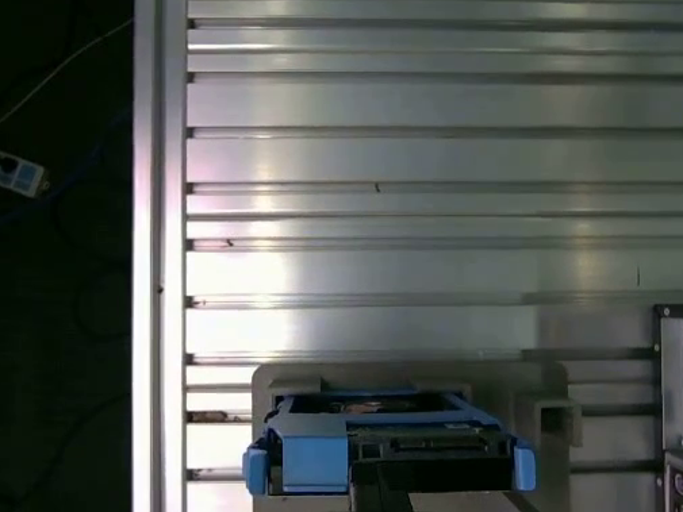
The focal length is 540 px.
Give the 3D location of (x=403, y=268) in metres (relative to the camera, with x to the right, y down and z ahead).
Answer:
(0.044, 0.009, 0.379)

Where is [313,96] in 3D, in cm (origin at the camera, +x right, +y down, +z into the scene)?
(-2.0, -11.4, 38.9)

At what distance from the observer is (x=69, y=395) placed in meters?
1.168

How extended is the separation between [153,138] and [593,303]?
0.332 meters

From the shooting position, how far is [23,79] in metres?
1.228

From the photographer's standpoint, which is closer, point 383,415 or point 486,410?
point 383,415

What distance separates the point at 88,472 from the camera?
1155 mm

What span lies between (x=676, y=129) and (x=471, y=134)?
0.151m

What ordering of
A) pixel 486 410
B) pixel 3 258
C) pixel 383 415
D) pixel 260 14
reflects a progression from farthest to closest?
pixel 3 258
pixel 260 14
pixel 486 410
pixel 383 415

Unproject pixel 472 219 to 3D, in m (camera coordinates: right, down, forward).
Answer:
(0.093, -0.026, 0.382)

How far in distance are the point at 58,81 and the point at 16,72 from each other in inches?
3.86

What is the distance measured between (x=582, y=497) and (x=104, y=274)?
1089mm

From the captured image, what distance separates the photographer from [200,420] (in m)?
0.369

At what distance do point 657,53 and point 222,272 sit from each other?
354mm

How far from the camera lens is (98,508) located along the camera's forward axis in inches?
45.26

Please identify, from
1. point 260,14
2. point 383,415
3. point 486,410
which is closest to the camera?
point 383,415

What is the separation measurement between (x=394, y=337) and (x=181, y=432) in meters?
0.161

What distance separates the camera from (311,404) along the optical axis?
1.022 ft

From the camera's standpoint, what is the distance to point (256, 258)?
37.8 cm

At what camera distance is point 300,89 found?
0.389 metres

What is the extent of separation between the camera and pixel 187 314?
37.4 centimetres
